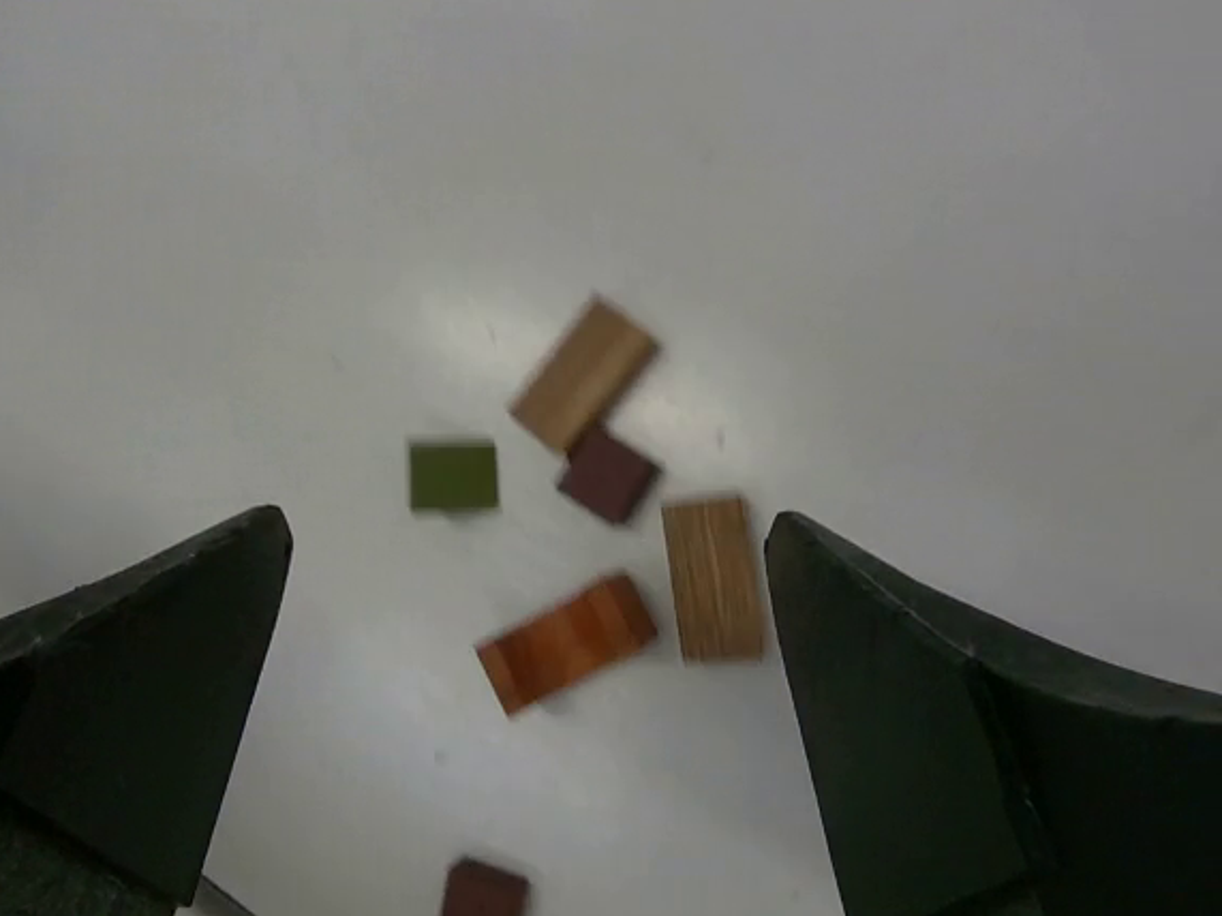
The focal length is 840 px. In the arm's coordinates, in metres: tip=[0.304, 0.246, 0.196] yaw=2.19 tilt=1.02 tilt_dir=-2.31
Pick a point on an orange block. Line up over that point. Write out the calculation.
Orange block: pixel (563, 643)
Going straight down, the gripper lands at: (697, 527)
Offset right in the image ≈ -0.053 m
Offset up in the image ≈ -0.045 m
Image right, in the arm's axes = (cos(yaw), sin(yaw)) = (cos(2.19), sin(2.19)) = (-0.580, 0.814)
Image up, in the arm's axes = (-sin(yaw), cos(yaw)) = (-0.814, -0.580)
Move = offset right · image right + offset up · image up = -0.053 · (-0.580, 0.814) + (-0.045) · (-0.814, -0.580) = (0.067, -0.017) m
Target = tip + move = (0.304, 0.246) + (0.067, -0.017) = (0.371, 0.229) m
Distance to move = √(0.067² + (-0.017)²) = 0.069 m
Lined up before the move (within 0.02 m)? 0.069 ≥ 0.02, so no
